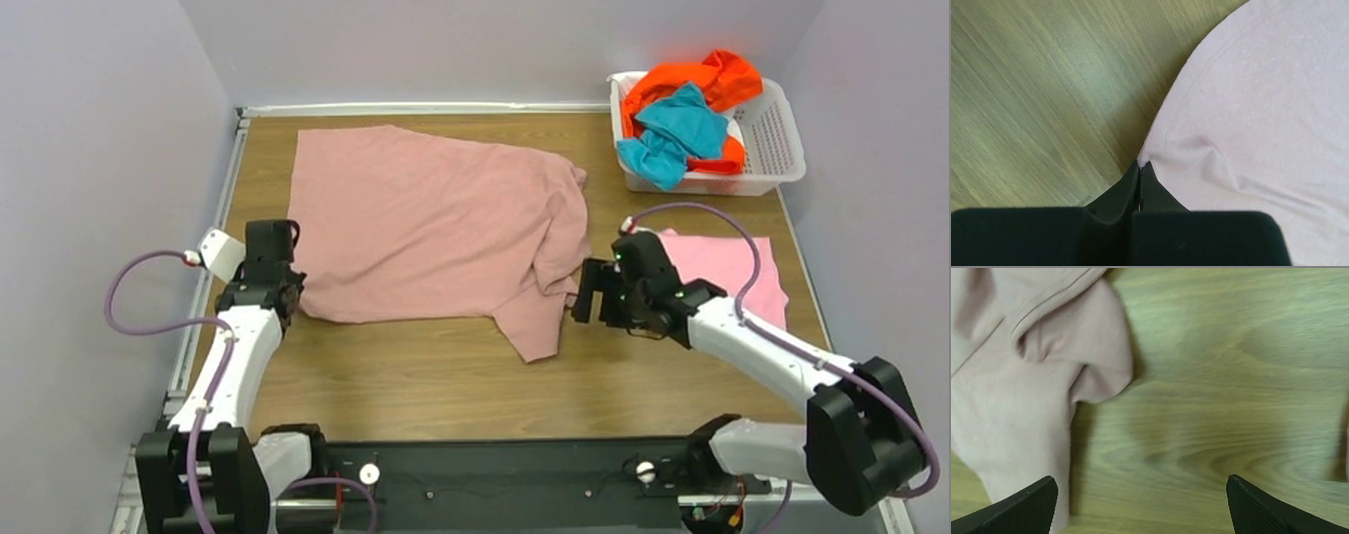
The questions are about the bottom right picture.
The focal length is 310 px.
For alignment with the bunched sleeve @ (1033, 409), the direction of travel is left.
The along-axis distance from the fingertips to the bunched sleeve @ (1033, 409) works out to 3 in.
